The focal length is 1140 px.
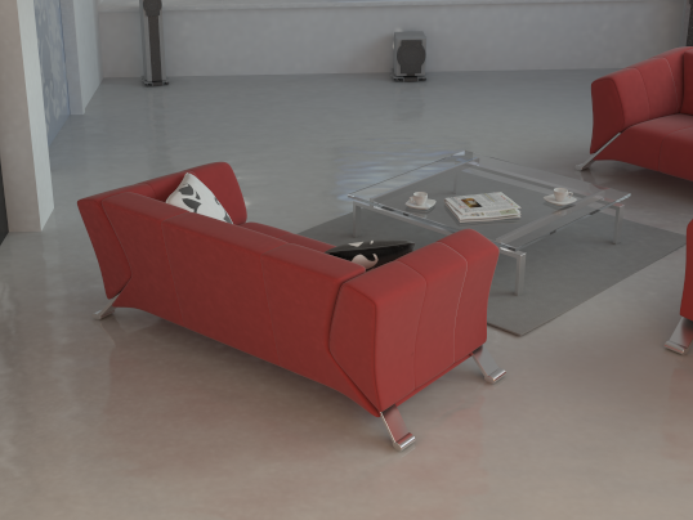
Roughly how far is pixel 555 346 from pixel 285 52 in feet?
17.7

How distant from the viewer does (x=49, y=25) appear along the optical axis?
8398mm

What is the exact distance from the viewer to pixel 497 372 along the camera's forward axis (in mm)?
5248

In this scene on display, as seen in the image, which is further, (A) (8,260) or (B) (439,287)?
(A) (8,260)

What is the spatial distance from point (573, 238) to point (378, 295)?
2.62 meters

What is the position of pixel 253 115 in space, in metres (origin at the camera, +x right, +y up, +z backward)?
(-0.75, 1.16, -9.11)

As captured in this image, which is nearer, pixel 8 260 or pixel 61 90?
pixel 8 260

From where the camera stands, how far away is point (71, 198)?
24.2ft

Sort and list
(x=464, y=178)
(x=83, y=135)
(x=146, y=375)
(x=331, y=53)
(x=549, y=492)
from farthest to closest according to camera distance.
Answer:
(x=331, y=53) > (x=83, y=135) > (x=464, y=178) > (x=146, y=375) > (x=549, y=492)

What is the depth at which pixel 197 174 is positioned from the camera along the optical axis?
18.9ft

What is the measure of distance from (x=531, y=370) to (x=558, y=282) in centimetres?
98

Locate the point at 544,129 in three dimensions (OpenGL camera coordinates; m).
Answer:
(1.47, 0.98, -8.73)

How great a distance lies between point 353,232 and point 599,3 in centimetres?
453

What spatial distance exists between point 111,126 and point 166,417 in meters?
4.41

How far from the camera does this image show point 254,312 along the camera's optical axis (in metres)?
4.92

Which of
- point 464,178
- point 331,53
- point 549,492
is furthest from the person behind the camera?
point 331,53

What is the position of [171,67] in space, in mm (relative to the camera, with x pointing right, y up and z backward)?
(-1577, 1743, -10210)

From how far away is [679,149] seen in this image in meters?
7.21

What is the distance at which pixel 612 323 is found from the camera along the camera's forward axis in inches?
228

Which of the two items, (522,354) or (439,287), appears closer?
(439,287)

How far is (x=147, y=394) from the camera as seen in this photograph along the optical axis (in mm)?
5086

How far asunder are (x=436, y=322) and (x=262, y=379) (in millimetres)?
887

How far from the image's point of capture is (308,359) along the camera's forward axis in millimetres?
4850
